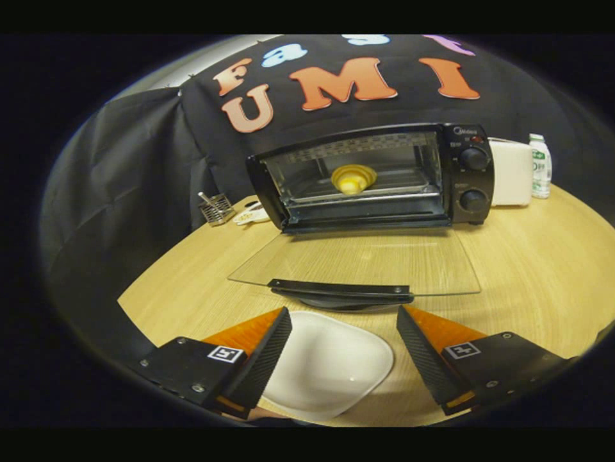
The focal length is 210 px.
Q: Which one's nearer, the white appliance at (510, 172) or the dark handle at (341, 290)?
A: the dark handle
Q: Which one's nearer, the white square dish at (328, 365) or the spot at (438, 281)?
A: the white square dish at (328, 365)
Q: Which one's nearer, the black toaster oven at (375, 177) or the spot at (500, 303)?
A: the spot at (500, 303)
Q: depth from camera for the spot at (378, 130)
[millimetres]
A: 233 mm
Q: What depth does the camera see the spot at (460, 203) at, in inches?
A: 8.9 in
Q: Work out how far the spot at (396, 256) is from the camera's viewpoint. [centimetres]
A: 27.1 cm
